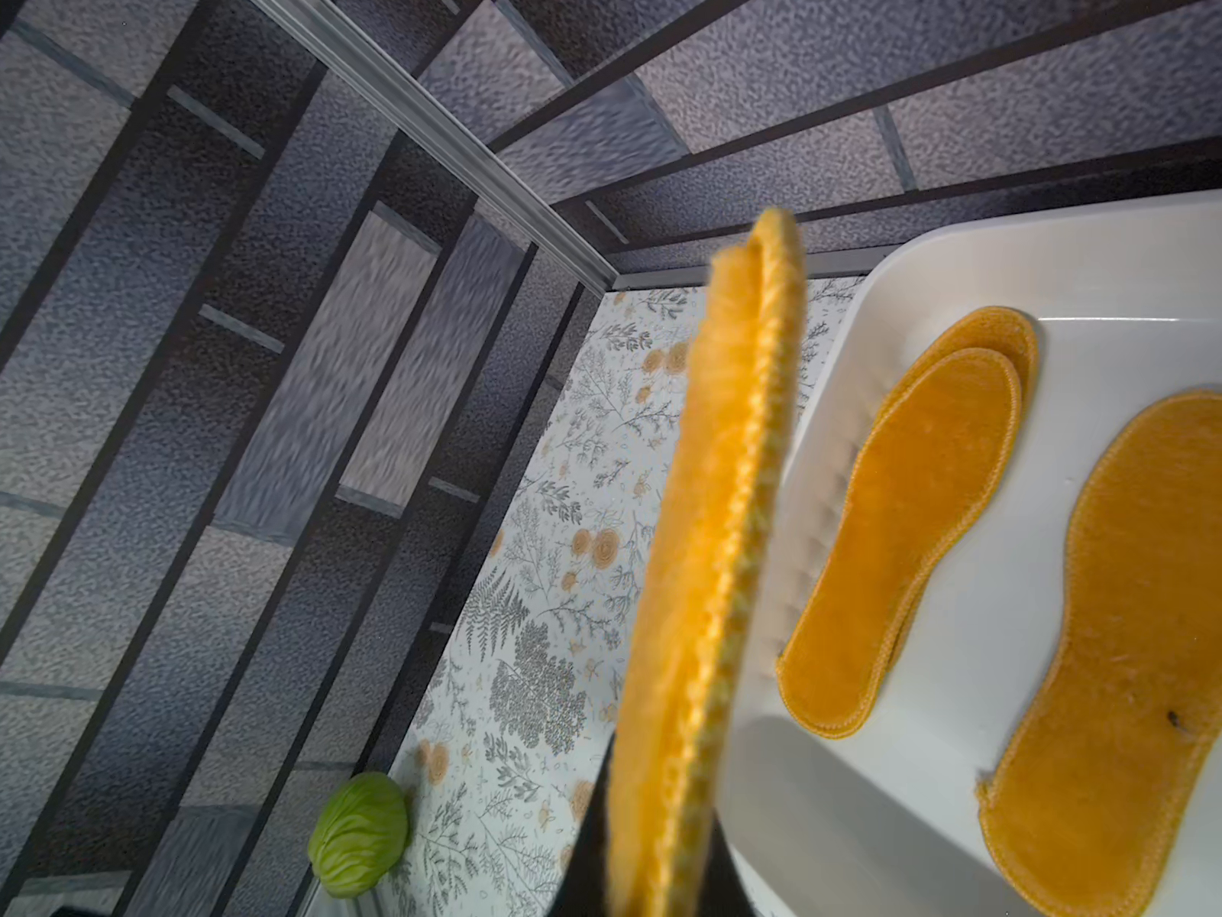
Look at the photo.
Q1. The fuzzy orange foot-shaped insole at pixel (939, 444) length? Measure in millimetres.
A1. 274 millimetres

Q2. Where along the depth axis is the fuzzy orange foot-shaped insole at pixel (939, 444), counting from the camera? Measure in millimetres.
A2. 317 millimetres

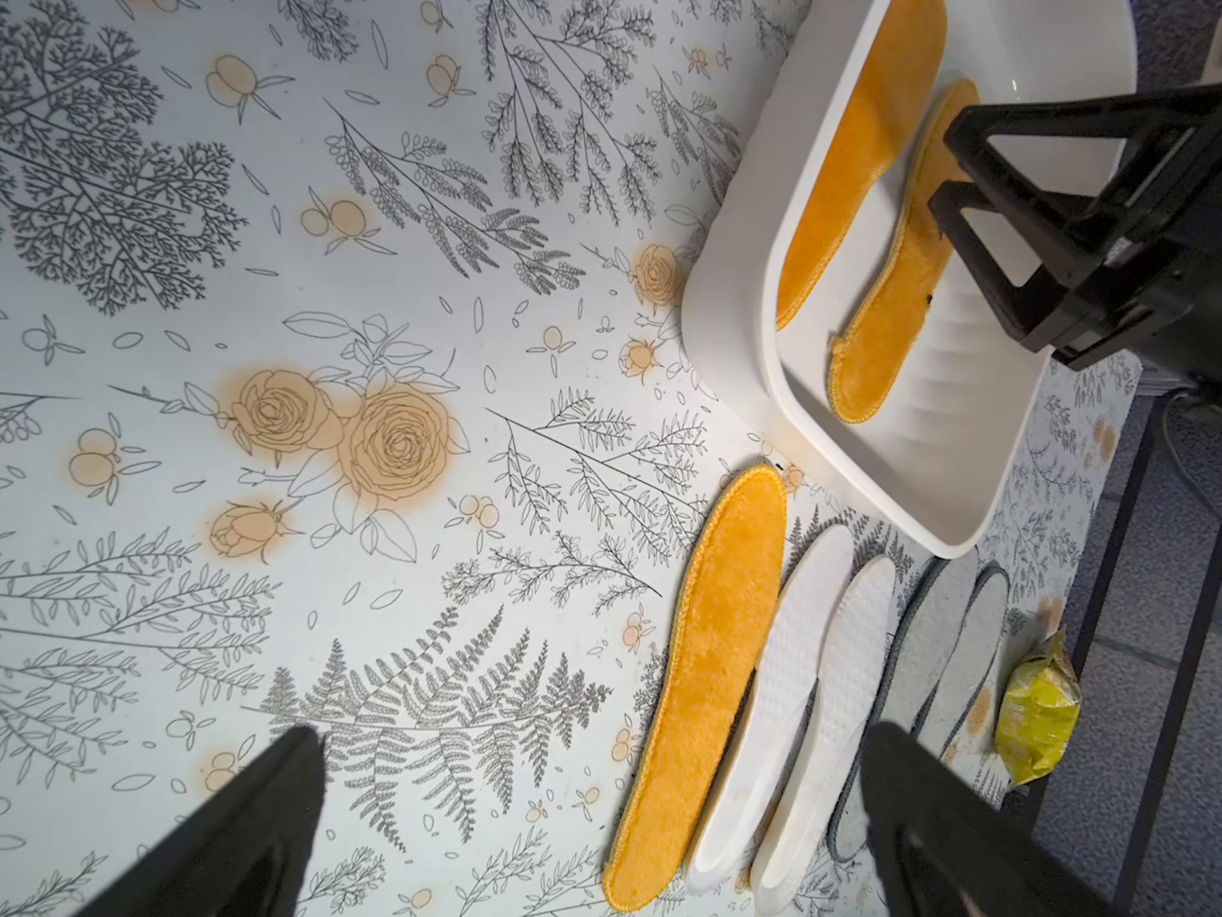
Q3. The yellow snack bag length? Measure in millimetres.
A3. 146 millimetres

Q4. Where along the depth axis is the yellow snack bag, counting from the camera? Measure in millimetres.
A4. 520 millimetres

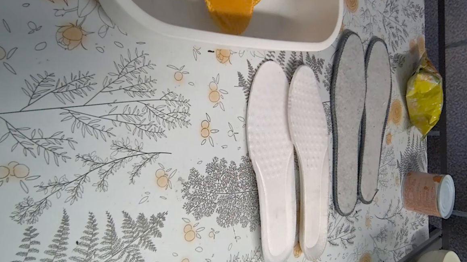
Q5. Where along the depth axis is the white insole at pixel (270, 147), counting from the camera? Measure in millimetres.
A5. 318 millimetres

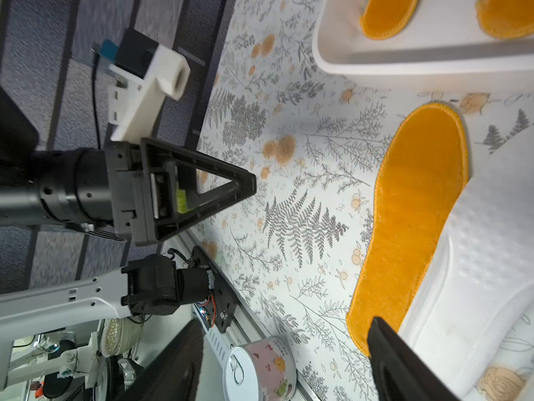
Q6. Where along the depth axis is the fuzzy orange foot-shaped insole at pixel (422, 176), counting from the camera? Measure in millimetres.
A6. 222 millimetres

